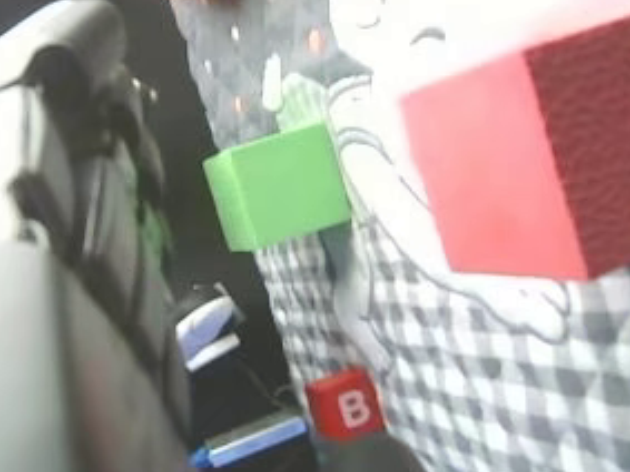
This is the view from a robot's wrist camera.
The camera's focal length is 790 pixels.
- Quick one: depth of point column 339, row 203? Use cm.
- Its depth is about 37.0 cm.
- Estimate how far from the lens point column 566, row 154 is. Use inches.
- That's 5.9 in.
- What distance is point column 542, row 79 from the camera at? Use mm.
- I'd say 149 mm.
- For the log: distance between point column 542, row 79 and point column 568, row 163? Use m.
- Close to 0.016 m.
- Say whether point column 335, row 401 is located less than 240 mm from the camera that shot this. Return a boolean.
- false
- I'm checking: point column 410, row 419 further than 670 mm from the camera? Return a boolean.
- false
